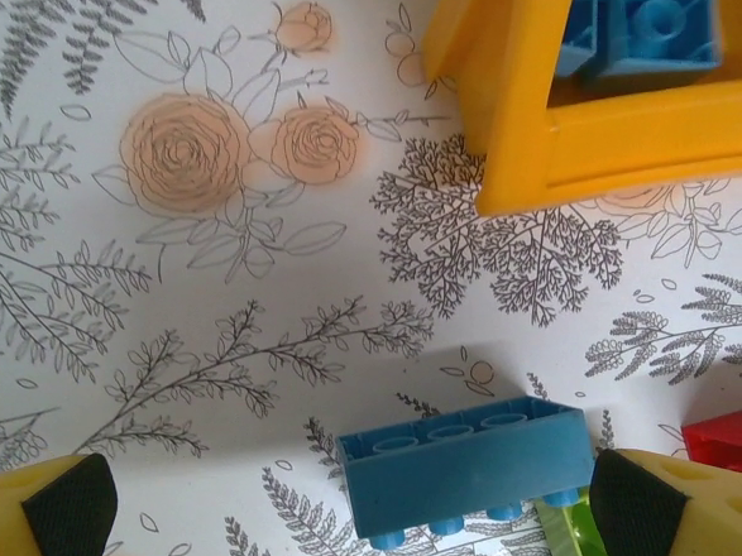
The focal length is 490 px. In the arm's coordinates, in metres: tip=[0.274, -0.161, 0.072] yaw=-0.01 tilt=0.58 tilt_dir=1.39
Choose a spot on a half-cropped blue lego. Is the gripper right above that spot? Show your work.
Half-cropped blue lego: at (650, 32)
Where the gripper would land: (329, 430)
Error right in the image: about 0.092 m
Error up in the image: about 0.114 m
Image right, in the arm's axes = (cos(yaw), sin(yaw)) = (cos(-0.01), sin(-0.01)) = (1.000, -0.010)
Image up, in the arm's axes = (-sin(yaw), cos(yaw)) = (0.010, 1.000)
Move = error right * image right + error up * image up = 0.092 * (1.000, -0.010) + 0.114 * (0.010, 1.000) = (0.093, 0.113) m
Target = tip + move = (0.274, -0.161) + (0.093, 0.113) = (0.367, -0.048) m
Length of the move = sqrt(0.093^2 + 0.113^2) = 0.146 m
Lined up (within 0.02 m)? 0.146 >= 0.02, so no
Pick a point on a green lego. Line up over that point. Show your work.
Green lego: at (574, 541)
Where the gripper would land: (329, 430)
Error right in the image: about 0.064 m
Error up in the image: about -0.028 m
Image right, in the arm's axes = (cos(yaw), sin(yaw)) = (cos(-0.01), sin(-0.01)) = (1.000, -0.010)
Image up, in the arm's axes = (-sin(yaw), cos(yaw)) = (0.010, 1.000)
Move = error right * image right + error up * image up = 0.064 * (1.000, -0.010) + (-0.028) * (0.010, 1.000) = (0.064, -0.029) m
Target = tip + move = (0.274, -0.161) + (0.064, -0.029) = (0.338, -0.190) m
Length of the move = sqrt(0.064^2 + (-0.029)^2) = 0.070 m
Lined up before moving (within 0.02 m)? 0.070 >= 0.02, so no
